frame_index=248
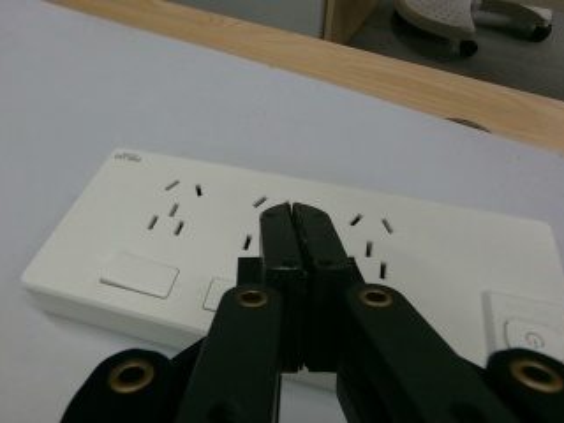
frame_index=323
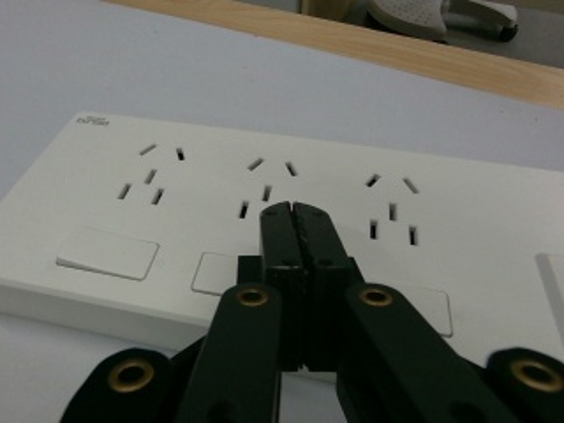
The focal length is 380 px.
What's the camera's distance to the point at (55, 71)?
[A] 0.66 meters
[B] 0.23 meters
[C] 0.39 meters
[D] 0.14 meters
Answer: [B] 0.23 meters
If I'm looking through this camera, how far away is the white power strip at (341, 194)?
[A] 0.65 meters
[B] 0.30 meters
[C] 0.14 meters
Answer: [C] 0.14 meters
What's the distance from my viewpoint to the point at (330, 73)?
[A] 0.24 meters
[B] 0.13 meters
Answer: [A] 0.24 meters
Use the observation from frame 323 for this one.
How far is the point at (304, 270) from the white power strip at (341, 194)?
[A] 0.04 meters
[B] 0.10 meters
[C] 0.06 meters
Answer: [C] 0.06 meters
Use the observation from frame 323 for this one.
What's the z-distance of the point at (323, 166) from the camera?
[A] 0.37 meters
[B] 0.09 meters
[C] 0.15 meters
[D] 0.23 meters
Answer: [C] 0.15 meters
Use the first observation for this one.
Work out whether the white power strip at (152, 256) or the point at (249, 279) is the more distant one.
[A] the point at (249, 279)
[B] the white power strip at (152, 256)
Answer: [B] the white power strip at (152, 256)
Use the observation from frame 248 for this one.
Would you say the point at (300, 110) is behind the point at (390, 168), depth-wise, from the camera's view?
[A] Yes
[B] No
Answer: [A] Yes
